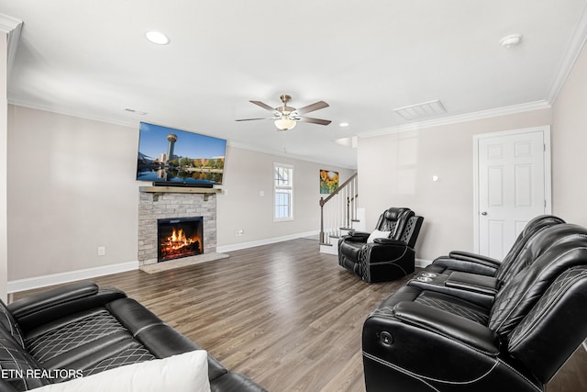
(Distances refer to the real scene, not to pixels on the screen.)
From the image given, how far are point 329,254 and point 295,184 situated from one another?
9.38ft

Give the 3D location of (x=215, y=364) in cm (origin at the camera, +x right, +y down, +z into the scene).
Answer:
(-31, 66, 105)

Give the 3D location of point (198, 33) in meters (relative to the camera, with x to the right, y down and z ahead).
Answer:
(-0.78, -1.33, 2.20)

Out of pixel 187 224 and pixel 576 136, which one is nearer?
pixel 576 136

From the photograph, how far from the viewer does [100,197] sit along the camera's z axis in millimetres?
4289

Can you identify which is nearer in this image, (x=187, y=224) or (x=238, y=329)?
(x=238, y=329)

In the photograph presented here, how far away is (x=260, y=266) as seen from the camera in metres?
4.71

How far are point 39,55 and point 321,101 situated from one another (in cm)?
287

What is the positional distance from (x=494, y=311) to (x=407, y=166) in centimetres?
374

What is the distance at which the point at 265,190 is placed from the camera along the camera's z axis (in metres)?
6.95

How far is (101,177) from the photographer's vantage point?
429 centimetres

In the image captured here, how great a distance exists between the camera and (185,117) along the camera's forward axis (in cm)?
439

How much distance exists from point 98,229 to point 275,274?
2893mm

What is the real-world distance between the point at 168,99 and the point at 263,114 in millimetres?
1363

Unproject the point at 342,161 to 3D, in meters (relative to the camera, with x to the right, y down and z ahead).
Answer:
(1.69, -1.20, 9.26)

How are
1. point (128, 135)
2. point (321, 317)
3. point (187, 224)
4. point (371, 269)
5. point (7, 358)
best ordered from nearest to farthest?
point (7, 358), point (321, 317), point (371, 269), point (128, 135), point (187, 224)

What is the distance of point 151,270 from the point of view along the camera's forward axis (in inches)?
175

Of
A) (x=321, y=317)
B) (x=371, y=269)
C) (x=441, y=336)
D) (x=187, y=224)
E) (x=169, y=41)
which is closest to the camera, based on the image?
(x=441, y=336)

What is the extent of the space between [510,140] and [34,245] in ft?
22.8

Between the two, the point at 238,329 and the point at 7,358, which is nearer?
the point at 7,358

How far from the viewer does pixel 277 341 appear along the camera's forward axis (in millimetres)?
2268

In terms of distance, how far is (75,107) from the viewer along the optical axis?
3.92 meters

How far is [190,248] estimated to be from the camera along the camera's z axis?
549 centimetres
